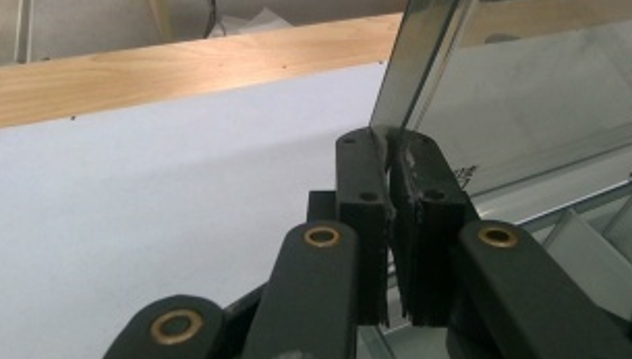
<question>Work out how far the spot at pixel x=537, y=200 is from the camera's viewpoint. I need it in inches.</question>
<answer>About 7.4 in from the camera.</answer>
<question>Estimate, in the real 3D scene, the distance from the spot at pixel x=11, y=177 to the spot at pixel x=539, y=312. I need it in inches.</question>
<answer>Just about 9.8 in.</answer>
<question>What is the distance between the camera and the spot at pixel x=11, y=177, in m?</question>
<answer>Roughly 0.228 m from the viewpoint.</answer>
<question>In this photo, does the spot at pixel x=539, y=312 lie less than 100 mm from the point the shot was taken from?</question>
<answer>Yes</answer>
